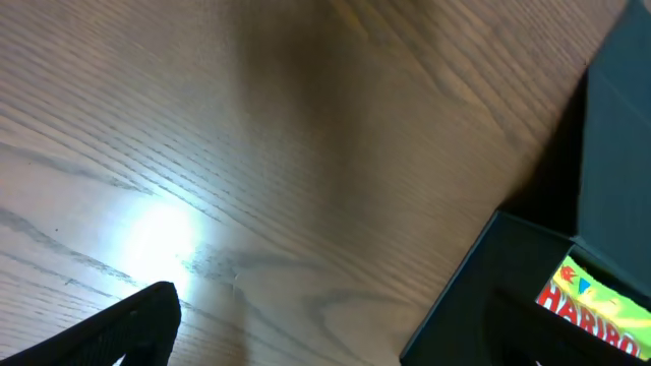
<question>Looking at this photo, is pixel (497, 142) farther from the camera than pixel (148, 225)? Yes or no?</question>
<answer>Yes</answer>
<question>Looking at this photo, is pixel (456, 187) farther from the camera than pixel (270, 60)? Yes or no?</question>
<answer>Yes</answer>
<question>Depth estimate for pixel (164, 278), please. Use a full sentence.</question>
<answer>Pixel (164, 278) is at a depth of 10.1 in.</answer>
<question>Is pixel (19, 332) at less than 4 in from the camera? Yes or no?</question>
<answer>No</answer>
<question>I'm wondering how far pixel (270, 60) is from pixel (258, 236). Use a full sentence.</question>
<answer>The distance from pixel (258, 236) to pixel (270, 60) is 5.3 in.</answer>
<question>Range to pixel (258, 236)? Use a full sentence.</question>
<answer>The depth at pixel (258, 236) is 10.5 in.</answer>
